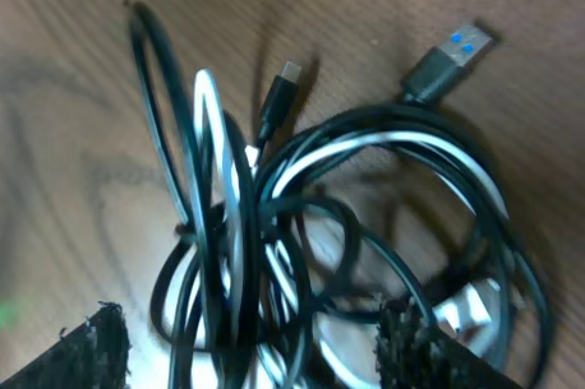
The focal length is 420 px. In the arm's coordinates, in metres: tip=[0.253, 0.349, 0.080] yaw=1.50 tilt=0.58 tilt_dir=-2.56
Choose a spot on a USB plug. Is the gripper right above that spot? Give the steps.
USB plug: pixel (452, 58)
Spot straight below the gripper: (307, 290)
Gap right in the picture ≈ 0.050 m
Gap up in the picture ≈ 0.084 m
Picture right, in the arm's axes = (cos(yaw), sin(yaw)) = (cos(1.50), sin(1.50)) = (0.071, 0.997)
Picture up, in the arm's axes = (-sin(yaw), cos(yaw)) = (-0.997, 0.071)
Move = gap right * picture right + gap up * picture up = 0.050 * (0.071, 0.997) + 0.084 * (-0.997, 0.071) = (-0.080, 0.056) m
New position = tip + move = (0.253, 0.349) + (-0.080, 0.056) = (0.173, 0.405) m
Distance to move = sqrt((-0.080)^2 + 0.056^2) = 0.098 m
Lined up (within 0.02 m)? 0.098 >= 0.02, so no
